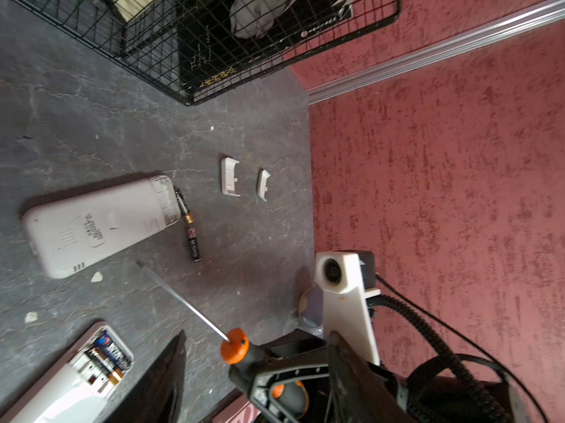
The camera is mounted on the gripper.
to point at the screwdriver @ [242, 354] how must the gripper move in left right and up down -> 8 mm left, 50 mm down
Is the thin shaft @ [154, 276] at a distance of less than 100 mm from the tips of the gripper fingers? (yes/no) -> no
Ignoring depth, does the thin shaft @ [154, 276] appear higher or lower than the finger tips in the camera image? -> higher
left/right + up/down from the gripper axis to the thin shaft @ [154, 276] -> 106 mm left, 86 mm down
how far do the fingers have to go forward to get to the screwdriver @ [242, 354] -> roughly 31 mm
